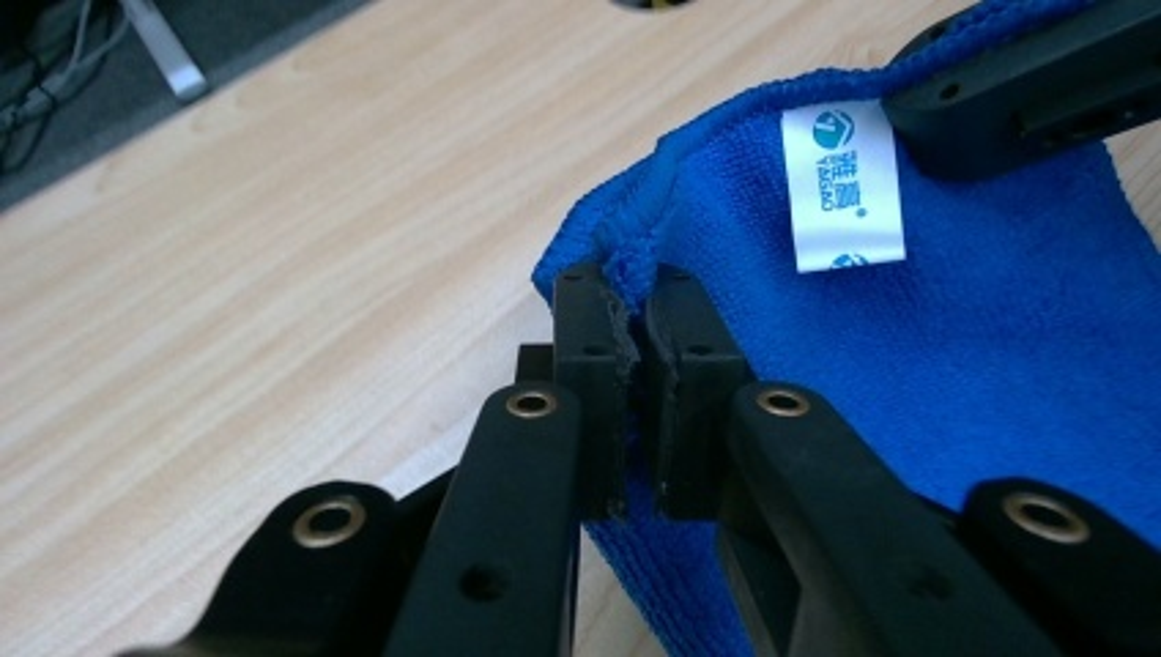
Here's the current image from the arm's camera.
> Would the white care label have to shift to the right or to the left to be centred horizontally in the shot?
left
> Tell me whether the blue cloth near (978, 349) needs to go down or up in the image to reach the white care label.
up
